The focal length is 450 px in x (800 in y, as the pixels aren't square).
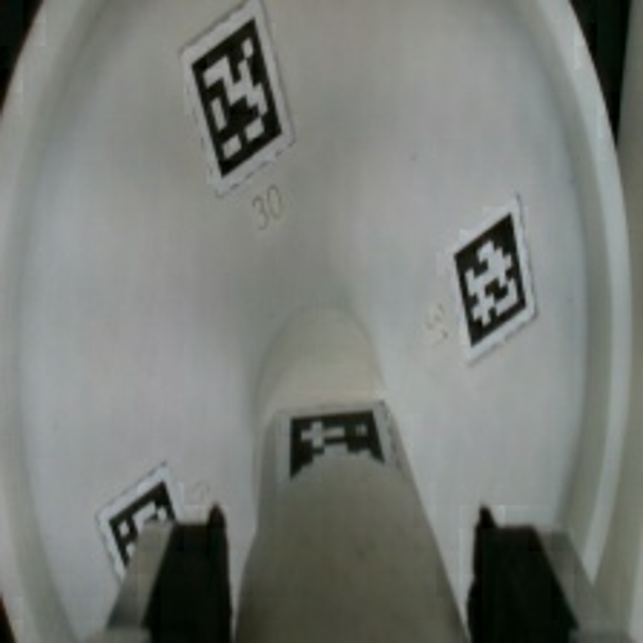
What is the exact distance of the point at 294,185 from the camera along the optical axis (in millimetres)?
142

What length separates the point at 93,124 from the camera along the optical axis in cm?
13.3

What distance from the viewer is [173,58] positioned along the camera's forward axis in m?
0.133

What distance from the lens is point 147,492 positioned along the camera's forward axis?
0.153 meters

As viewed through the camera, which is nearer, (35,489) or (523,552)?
(523,552)

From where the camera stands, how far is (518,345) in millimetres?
158

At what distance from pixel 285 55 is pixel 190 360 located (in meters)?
0.062

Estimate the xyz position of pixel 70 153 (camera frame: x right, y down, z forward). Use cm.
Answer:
(-7.5, -2.7, 13.4)

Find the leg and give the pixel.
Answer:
[340,489]

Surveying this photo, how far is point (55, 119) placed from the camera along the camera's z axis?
130 mm

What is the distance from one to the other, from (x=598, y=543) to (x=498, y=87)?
9.6 centimetres

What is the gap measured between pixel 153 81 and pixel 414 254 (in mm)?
86

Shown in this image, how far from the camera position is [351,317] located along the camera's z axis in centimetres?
15.0

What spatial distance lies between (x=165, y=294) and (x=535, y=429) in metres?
0.130

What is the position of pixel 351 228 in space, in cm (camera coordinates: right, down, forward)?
(0.8, -1.6, 14.6)

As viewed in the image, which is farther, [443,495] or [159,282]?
[443,495]

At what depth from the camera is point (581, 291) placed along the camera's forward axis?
0.514ft
